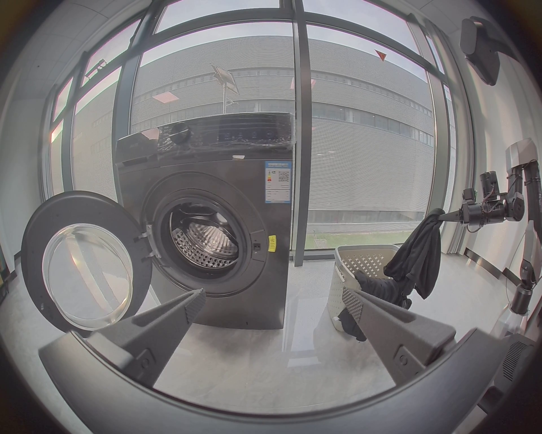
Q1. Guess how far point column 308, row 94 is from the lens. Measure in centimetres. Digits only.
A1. 71.4

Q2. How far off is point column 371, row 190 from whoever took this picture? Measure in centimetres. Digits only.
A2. 104.7

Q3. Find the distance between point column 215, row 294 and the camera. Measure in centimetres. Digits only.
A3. 50.2

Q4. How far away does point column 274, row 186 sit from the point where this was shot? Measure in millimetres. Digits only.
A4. 378

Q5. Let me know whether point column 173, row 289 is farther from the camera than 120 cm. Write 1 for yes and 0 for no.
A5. 0

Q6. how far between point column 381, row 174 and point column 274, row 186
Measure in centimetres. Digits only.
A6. 113.5

